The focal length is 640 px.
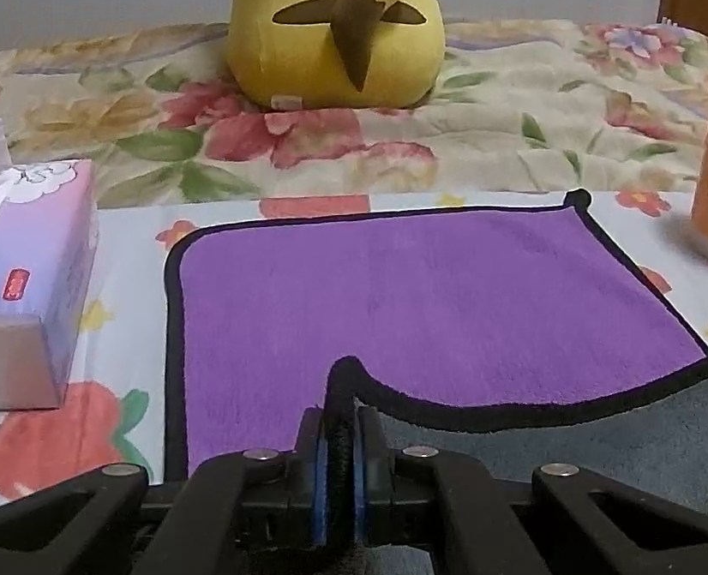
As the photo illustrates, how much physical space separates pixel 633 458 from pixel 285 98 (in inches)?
19.50

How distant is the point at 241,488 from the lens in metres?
0.093

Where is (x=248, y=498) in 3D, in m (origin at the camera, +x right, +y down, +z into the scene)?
(-0.016, 0.033, 0.095)

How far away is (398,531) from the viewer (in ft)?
0.321

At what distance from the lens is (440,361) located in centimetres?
30.5

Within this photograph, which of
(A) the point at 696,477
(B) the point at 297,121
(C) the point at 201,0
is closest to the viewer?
(A) the point at 696,477

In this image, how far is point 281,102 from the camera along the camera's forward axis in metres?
0.607

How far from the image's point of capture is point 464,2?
1.586 metres

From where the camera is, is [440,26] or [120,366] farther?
[440,26]

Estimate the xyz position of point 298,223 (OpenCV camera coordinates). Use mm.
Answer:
(-35, -40, 399)

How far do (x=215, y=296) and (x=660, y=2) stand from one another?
74.89 inches

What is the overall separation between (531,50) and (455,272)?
59.6 centimetres

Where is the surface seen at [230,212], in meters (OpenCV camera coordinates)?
(-0.081, -0.049, 0.413)

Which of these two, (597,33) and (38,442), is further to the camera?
(597,33)

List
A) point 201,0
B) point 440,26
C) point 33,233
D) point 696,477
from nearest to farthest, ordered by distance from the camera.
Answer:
1. point 696,477
2. point 33,233
3. point 440,26
4. point 201,0

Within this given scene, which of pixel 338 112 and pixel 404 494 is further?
pixel 338 112

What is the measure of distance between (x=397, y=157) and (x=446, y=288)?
0.219 metres

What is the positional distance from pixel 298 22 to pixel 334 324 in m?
0.361

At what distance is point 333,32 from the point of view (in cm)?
55.0

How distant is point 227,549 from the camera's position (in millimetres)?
76

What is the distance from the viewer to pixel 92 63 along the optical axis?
727 mm

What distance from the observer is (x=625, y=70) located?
844mm

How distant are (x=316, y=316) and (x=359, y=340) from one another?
0.028m
